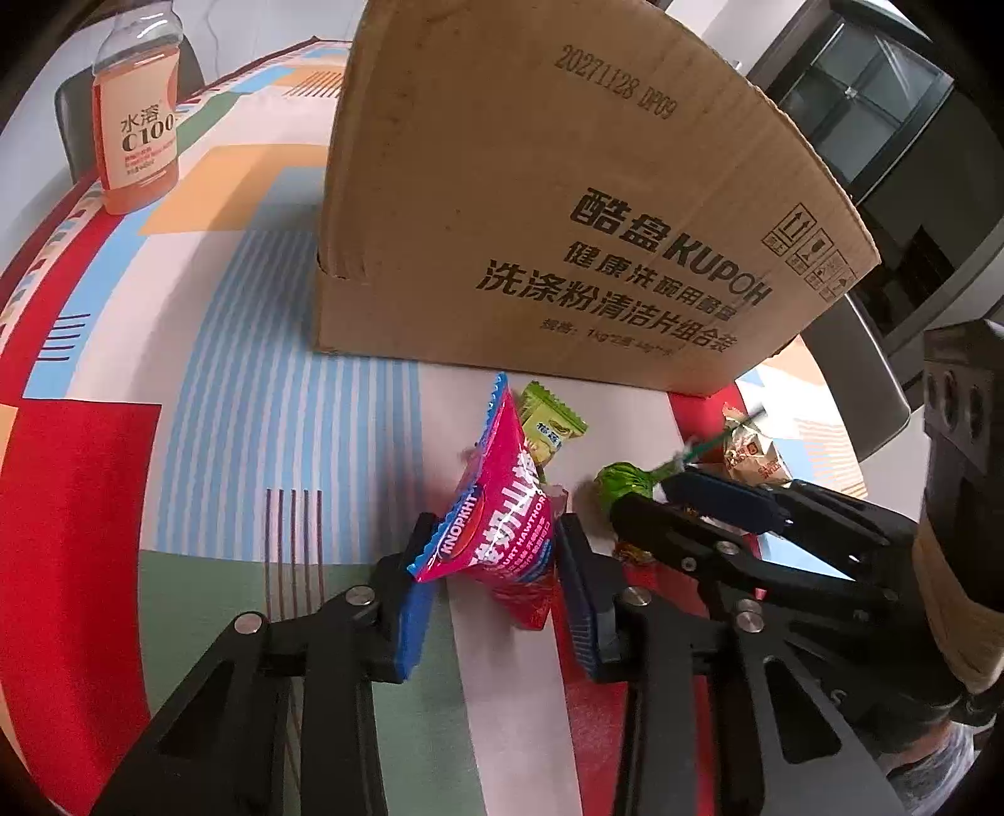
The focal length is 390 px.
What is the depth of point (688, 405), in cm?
21.8
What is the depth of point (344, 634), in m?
0.06
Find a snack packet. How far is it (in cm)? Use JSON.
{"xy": [549, 420], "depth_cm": 14.9}
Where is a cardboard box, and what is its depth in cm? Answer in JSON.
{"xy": [556, 185], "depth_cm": 8.7}
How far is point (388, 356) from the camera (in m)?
0.15
